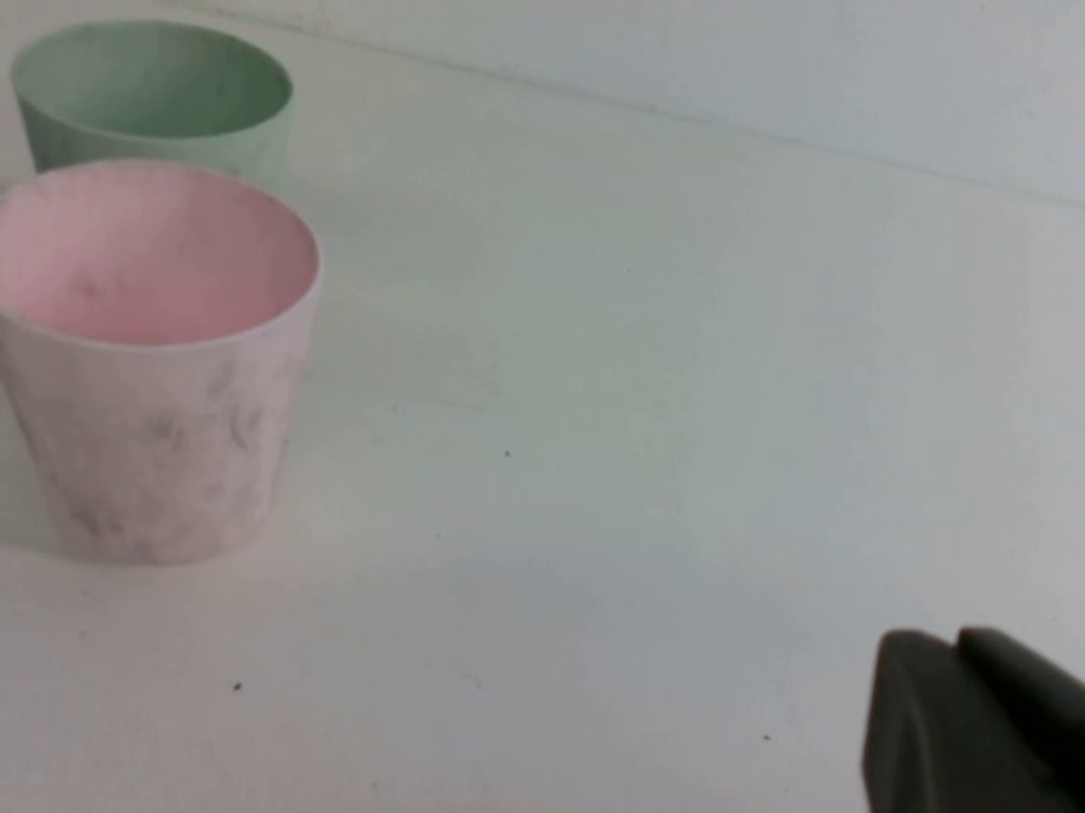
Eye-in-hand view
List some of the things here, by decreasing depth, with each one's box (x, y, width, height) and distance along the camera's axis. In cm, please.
green plastic cup: [12, 20, 281, 171]; 33.7 cm
pink plastic cup: [0, 161, 322, 403]; 28.9 cm

